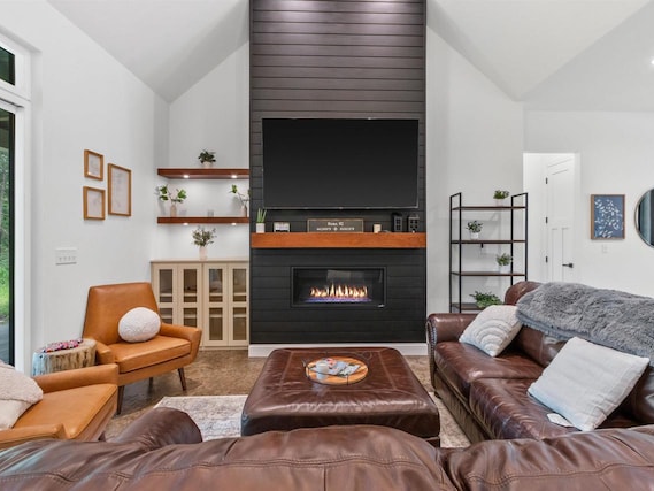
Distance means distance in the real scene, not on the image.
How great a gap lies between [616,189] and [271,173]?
180 inches

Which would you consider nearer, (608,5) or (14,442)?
(14,442)

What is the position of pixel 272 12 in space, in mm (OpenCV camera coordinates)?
(-566, -2467, 3886)

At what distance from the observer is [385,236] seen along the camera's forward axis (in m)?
3.77

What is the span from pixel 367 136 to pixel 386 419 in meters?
2.88

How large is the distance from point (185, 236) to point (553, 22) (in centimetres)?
435

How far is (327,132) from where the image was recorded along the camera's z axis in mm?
3826

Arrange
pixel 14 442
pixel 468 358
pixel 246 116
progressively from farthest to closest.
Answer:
pixel 246 116 > pixel 468 358 > pixel 14 442

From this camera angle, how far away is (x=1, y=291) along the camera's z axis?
8.24 ft

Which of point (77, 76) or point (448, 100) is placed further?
point (448, 100)

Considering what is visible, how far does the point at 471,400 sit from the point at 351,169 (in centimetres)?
255

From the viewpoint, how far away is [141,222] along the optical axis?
3979 mm

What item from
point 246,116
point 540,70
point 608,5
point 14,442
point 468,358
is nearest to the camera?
point 14,442

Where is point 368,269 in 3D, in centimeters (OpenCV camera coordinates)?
(46, 26, 400)

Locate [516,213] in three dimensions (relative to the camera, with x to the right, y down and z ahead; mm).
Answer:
(2294, -389, 4356)

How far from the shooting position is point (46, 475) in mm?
490

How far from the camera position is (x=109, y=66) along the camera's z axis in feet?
10.9

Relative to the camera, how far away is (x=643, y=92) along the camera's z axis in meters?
4.15

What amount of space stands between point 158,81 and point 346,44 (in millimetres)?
2053

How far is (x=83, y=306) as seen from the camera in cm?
299

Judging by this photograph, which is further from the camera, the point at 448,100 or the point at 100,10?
the point at 448,100

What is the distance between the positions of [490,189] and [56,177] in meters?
4.23

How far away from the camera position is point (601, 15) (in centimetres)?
292
